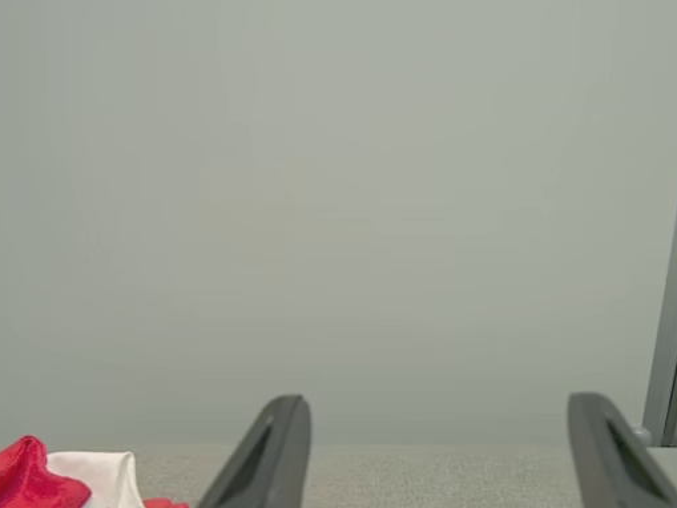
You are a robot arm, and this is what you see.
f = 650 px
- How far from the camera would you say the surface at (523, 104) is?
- 0.646 m
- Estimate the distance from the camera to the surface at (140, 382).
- 0.759 m
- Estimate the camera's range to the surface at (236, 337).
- 0.734 m
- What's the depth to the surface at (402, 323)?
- 0.709 m
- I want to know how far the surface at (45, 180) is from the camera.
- 0.718 m
